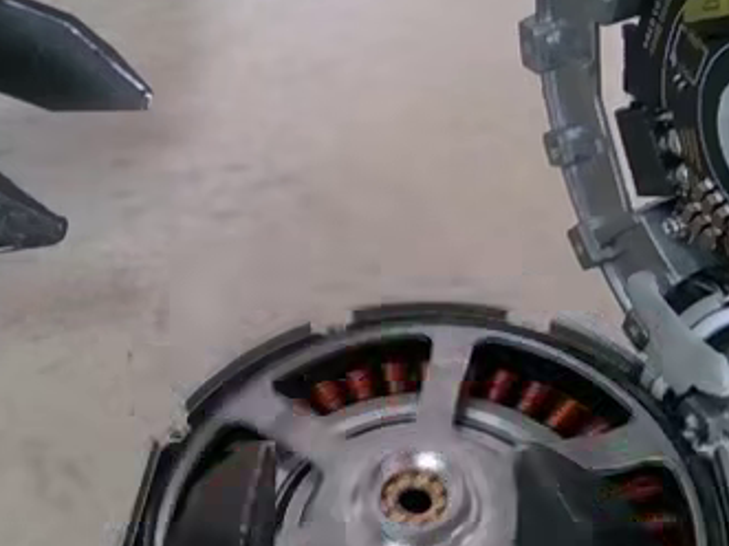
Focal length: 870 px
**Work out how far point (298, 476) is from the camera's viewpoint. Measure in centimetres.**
11 cm.

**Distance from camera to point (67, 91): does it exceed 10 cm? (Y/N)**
Y.

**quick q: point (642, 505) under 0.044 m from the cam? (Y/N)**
N.

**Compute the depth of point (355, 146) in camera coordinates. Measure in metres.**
About 0.24 m from the camera.

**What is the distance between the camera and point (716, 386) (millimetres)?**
About 116 mm from the camera.

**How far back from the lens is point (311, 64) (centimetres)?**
It's roughly 28 cm from the lens.

